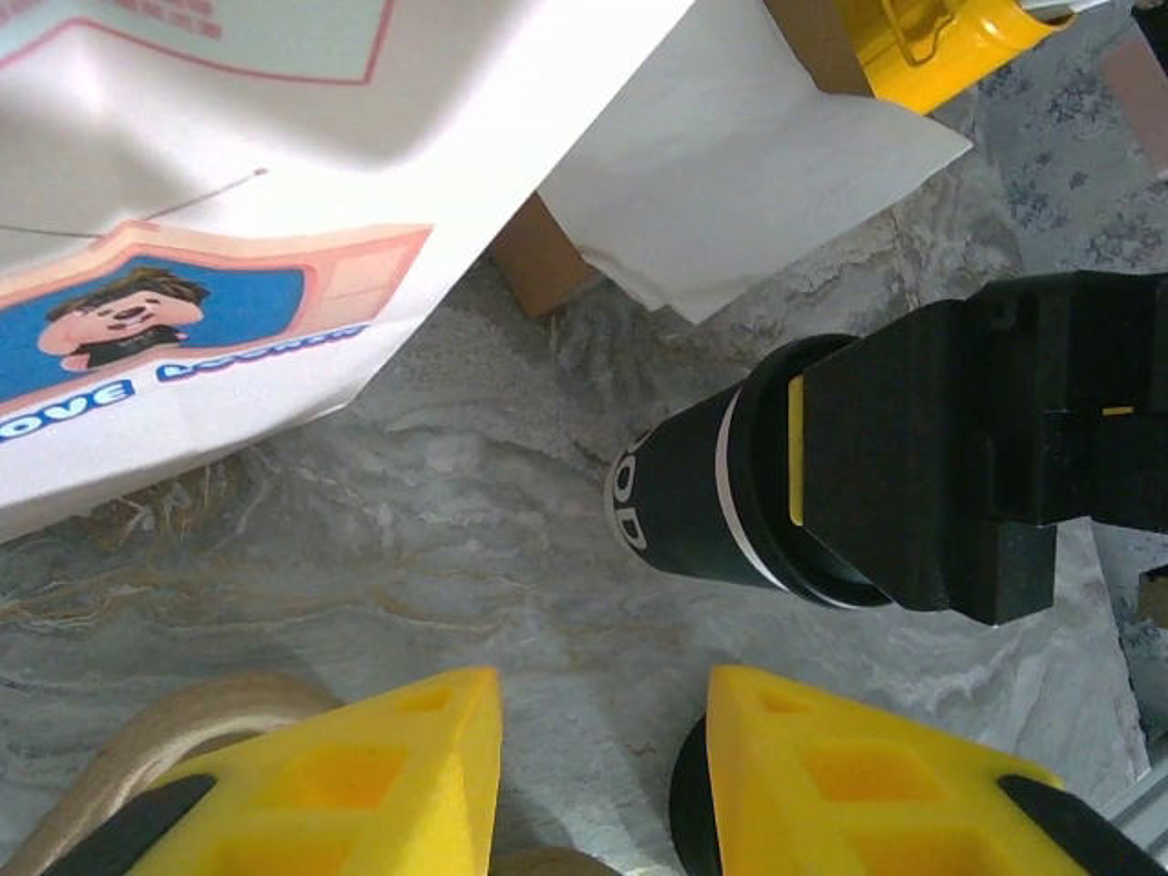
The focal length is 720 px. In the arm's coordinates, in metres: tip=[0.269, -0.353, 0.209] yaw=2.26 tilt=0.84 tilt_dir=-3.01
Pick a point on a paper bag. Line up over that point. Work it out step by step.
Paper bag: pixel (219, 201)
Where the gripper would land: (330, 648)
Offset right in the picture ~ -0.051 m
Offset up in the picture ~ 0.059 m
Picture right, in the arm's axes = (cos(yaw), sin(yaw)) = (cos(2.26), sin(2.26)) = (-0.636, 0.772)
Picture up, in the arm's axes = (-sin(yaw), cos(yaw)) = (-0.772, -0.636)
Move = offset right * picture right + offset up * picture up = -0.051 * (-0.636, 0.772) + 0.059 * (-0.772, -0.636) = (-0.013, -0.077) m
New position = tip + move = (0.269, -0.353) + (-0.013, -0.077) = (0.256, -0.430) m
Distance to move = sqrt((-0.013)**2 + (-0.077)**2) = 0.078 m
Lined up before the move (within 0.02 m)? 0.078 >= 0.02, so no
